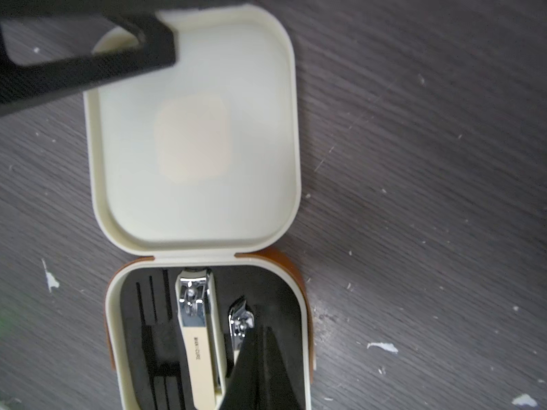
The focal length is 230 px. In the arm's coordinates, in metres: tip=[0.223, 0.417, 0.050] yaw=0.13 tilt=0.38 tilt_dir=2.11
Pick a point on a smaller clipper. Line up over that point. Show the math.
Smaller clipper: pixel (240, 319)
Going straight down, the gripper lands at: (276, 301)
Error right in the picture ≈ -0.019 m
Error up in the picture ≈ -0.010 m
Picture right, in the arm's axes = (cos(yaw), sin(yaw)) = (cos(0.13), sin(0.13)) = (0.992, 0.130)
Picture up, in the arm's axes = (-sin(yaw), cos(yaw)) = (-0.130, 0.992)
Move = error right · picture right + error up · picture up = -0.019 · (0.992, 0.130) + (-0.010) · (-0.130, 0.992) = (-0.018, -0.012) m
Target = tip + move = (0.223, 0.417) + (-0.018, -0.012) = (0.205, 0.405) m
Length of the move = √((-0.018)² + (-0.012)²) = 0.022 m
Lined up before the move (within 0.02 m)? 0.022 ≥ 0.02, so no
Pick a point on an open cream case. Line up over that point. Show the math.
Open cream case: pixel (252, 106)
Going straight down, the gripper lands at: (276, 301)
Error right in the picture ≈ -0.014 m
Error up in the picture ≈ 0.094 m
Picture right, in the arm's axes = (cos(yaw), sin(yaw)) = (cos(0.13), sin(0.13)) = (0.992, 0.130)
Picture up, in the arm's axes = (-sin(yaw), cos(yaw)) = (-0.130, 0.992)
Move = error right · picture right + error up · picture up = -0.014 · (0.992, 0.130) + 0.094 · (-0.130, 0.992) = (-0.026, 0.091) m
Target = tip + move = (0.223, 0.417) + (-0.026, 0.091) = (0.197, 0.508) m
Length of the move = √((-0.026)² + 0.091²) = 0.095 m
Lined up before the move (within 0.02 m)? 0.095 ≥ 0.02, so no
